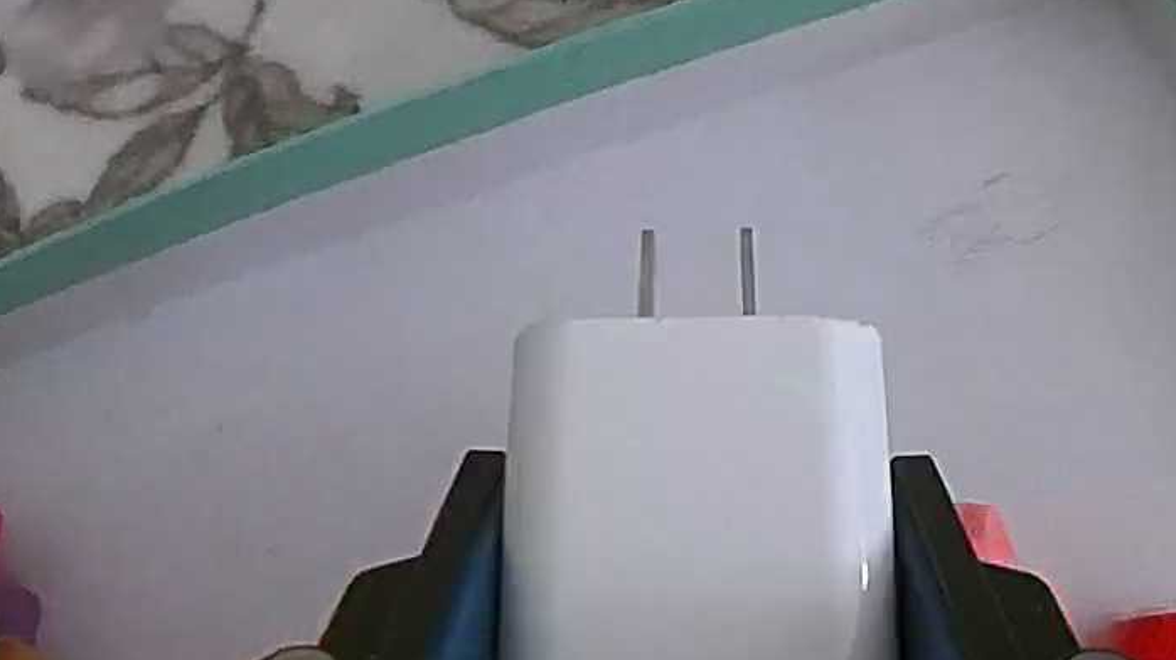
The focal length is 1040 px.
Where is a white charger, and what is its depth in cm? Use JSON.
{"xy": [700, 468], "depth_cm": 10.3}
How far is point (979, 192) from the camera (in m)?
0.18
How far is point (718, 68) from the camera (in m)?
0.18
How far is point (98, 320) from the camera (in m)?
0.18
